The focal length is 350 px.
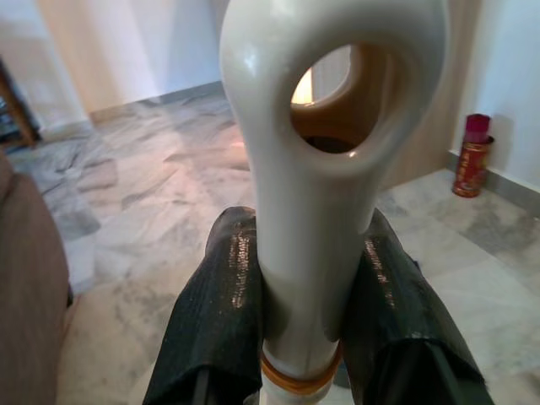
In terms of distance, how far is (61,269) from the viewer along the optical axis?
96.1cm

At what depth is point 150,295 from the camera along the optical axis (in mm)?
1078

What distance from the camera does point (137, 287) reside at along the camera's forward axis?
1.113 metres

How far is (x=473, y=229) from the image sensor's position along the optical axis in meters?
1.147

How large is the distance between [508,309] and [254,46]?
1092mm

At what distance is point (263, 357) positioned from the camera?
7.6cm

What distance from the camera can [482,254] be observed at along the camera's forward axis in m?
1.049

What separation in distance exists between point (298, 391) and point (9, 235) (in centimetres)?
97.2

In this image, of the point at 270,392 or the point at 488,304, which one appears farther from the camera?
the point at 488,304

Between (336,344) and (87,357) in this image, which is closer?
(336,344)

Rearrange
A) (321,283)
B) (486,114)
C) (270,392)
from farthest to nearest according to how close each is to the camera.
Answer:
1. (486,114)
2. (270,392)
3. (321,283)

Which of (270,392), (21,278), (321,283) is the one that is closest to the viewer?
(321,283)

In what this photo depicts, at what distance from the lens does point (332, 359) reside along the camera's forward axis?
0.288 ft

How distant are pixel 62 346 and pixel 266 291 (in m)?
1.129

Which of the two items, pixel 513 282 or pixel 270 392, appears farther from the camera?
pixel 513 282

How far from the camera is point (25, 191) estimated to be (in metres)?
0.906

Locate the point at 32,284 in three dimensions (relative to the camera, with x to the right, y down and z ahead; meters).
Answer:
(-0.584, 0.205, 0.827)

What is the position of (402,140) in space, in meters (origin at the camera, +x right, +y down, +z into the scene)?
(0.026, -0.012, 0.069)

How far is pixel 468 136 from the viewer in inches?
46.61

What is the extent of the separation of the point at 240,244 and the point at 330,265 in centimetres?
1.9

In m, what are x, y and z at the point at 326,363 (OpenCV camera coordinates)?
(0.014, 0.042, 0.088)

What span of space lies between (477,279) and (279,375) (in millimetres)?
1083

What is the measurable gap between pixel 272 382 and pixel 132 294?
3.709ft
